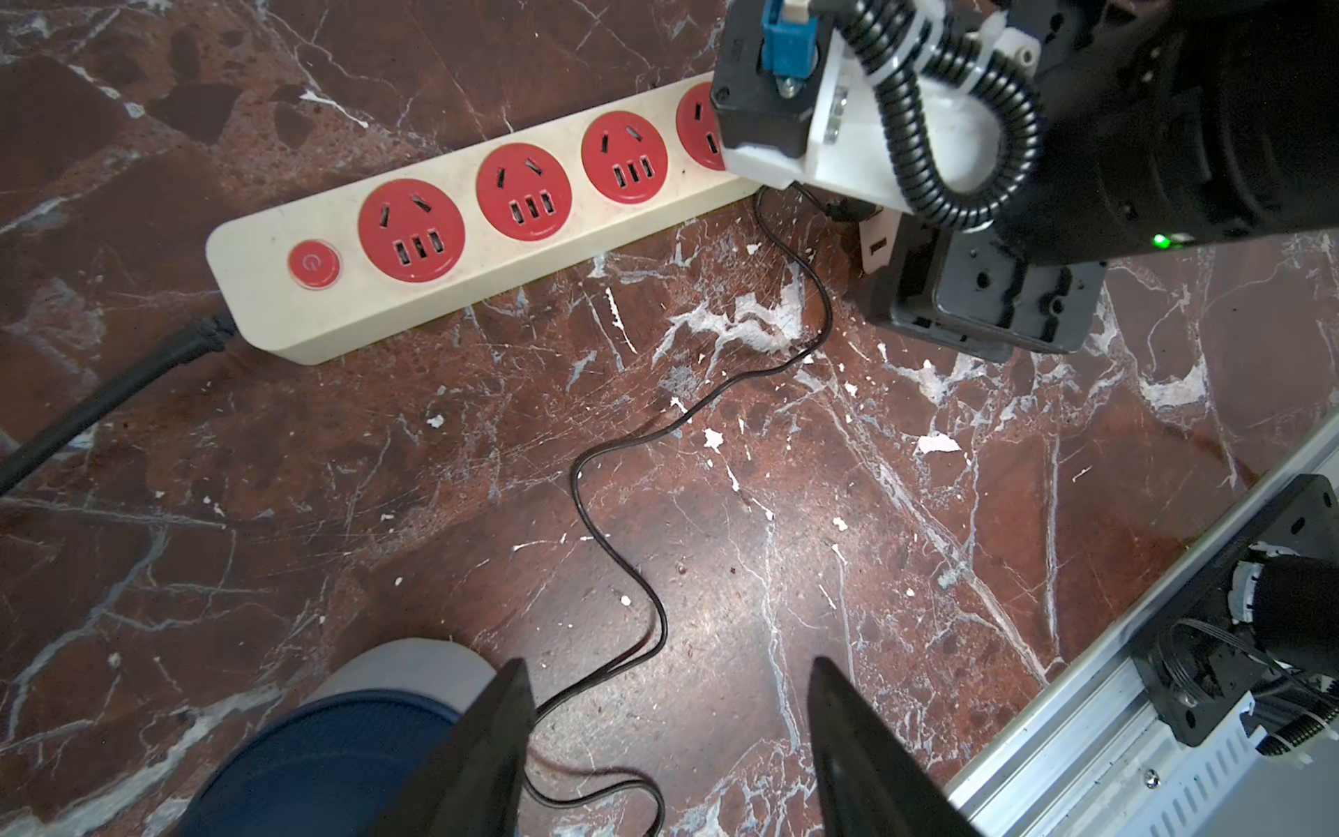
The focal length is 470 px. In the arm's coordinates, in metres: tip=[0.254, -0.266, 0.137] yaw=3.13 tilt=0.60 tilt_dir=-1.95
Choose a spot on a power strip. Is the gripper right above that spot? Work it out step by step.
Power strip: at (341, 268)
Where the gripper would land: (600, 557)
Error right in the picture ≈ -0.099 m
Error up in the picture ≈ 0.109 m
Picture right, in the arm's axes = (cos(yaw), sin(yaw)) = (cos(3.13), sin(3.13)) = (-1.000, 0.012)
Picture up, in the arm's axes = (-sin(yaw), cos(yaw)) = (-0.012, -1.000)
Move = error right × picture right + error up × picture up = -0.099 × (-1.000, 0.012) + 0.109 × (-0.012, -1.000) = (0.098, -0.110) m
Goal = tip + move = (0.254, -0.266) + (0.098, -0.110) = (0.352, -0.376) m
Distance to move = √(0.098² + (-0.110)²) = 0.147 m
Lined up (within 0.02 m)? 0.147 ≥ 0.02, so no
